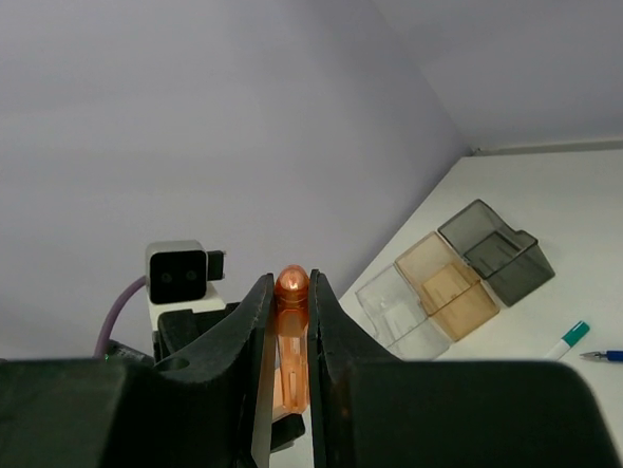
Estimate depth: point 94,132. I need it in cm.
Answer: roughly 63.0 centimeters
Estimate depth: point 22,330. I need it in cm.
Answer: roughly 63.2 centimeters
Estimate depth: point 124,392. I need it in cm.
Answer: roughly 3.4 centimeters
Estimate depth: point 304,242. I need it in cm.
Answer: roughly 79.9 centimeters
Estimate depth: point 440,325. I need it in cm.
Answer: roughly 53.5 centimeters
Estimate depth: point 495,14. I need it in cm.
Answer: roughly 62.5 centimeters
